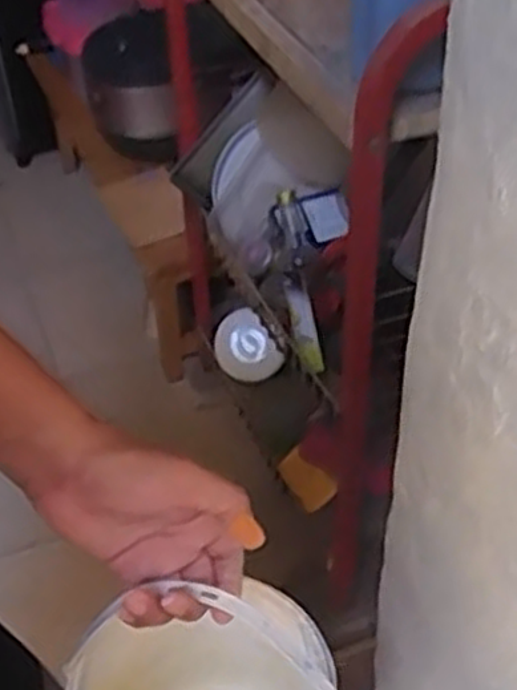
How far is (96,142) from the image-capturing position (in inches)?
86.91

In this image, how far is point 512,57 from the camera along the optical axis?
0.420m

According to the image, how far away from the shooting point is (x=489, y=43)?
0.438 m

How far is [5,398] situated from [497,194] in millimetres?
280

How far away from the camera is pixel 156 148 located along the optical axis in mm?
2020

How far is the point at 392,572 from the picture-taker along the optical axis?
2.413ft

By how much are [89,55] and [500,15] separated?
177.4 centimetres

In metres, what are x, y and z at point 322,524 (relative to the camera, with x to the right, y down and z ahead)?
(0.102, 0.287, 1.415)

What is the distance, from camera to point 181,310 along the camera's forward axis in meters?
1.884

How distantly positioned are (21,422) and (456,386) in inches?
10.00

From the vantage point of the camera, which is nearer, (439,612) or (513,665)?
(513,665)

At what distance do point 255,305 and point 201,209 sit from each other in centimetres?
22.0

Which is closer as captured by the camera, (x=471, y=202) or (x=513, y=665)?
(x=471, y=202)

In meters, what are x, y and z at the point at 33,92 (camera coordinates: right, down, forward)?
(-0.658, -0.736, 2.804)

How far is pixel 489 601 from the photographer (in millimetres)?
572

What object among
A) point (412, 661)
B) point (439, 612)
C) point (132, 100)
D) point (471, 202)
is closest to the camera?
point (471, 202)

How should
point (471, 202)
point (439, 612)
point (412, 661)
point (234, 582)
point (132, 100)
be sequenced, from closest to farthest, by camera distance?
point (471, 202) < point (234, 582) < point (439, 612) < point (412, 661) < point (132, 100)

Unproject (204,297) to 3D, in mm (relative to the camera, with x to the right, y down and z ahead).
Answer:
(-109, -93, 1865)

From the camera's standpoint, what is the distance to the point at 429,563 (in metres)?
0.658

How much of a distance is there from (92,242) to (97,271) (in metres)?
0.089

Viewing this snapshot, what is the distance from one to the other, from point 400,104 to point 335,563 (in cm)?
74.5

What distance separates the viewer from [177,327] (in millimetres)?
1913

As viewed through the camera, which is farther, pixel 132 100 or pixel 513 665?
pixel 132 100
